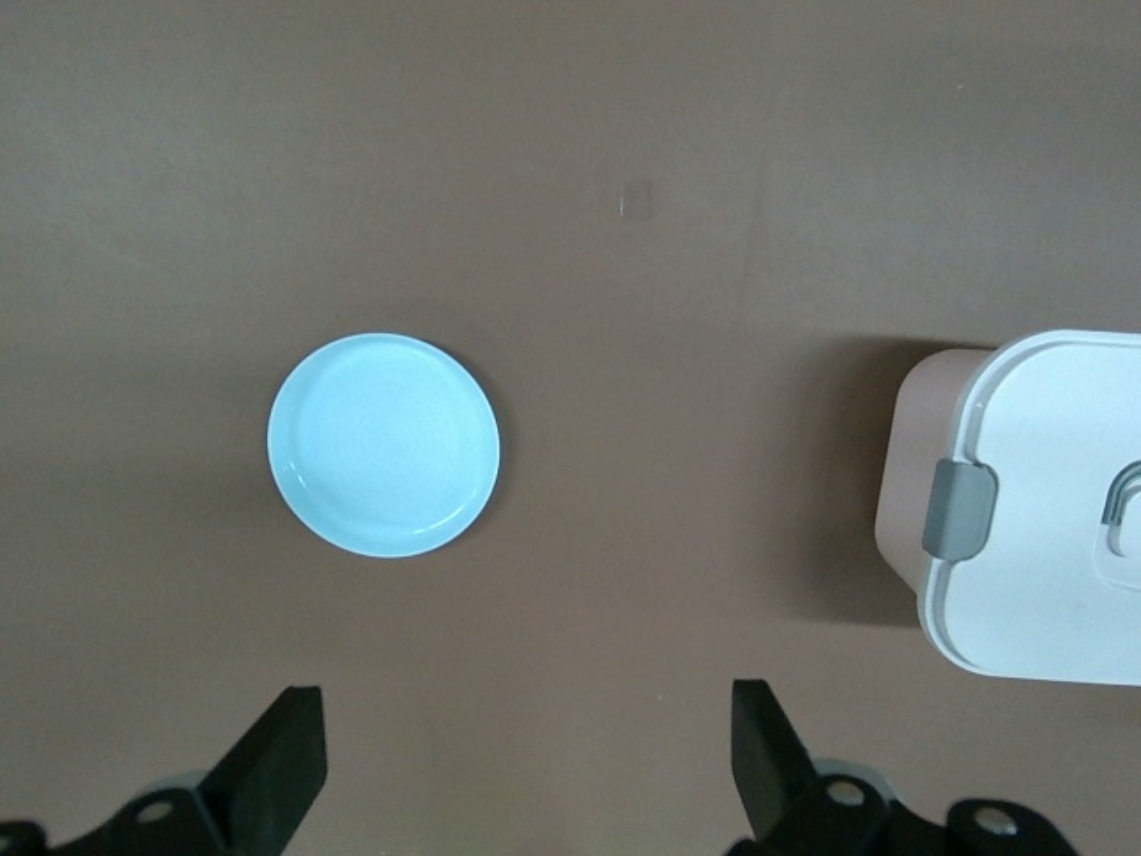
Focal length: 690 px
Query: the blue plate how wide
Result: About 18.5 cm
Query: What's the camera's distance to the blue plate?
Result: About 56.6 cm
